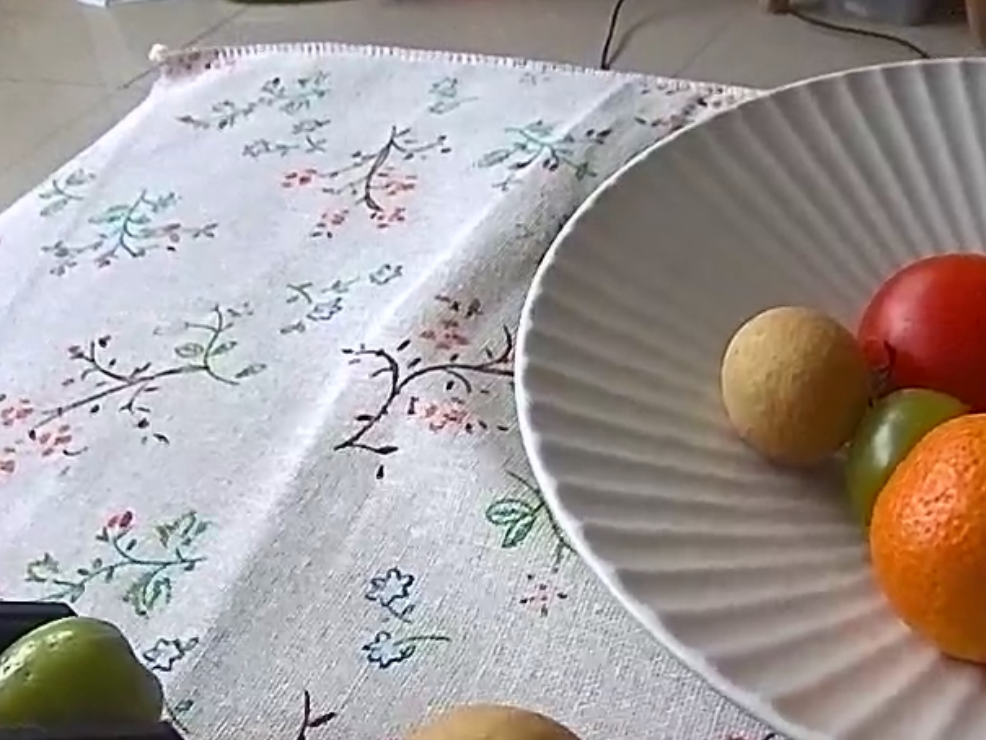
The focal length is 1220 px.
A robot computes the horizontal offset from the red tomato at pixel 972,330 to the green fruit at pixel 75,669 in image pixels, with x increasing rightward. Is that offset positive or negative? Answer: Negative
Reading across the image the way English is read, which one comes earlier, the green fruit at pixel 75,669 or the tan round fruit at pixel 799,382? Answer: The green fruit
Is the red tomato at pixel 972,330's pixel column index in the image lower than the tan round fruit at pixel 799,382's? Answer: No
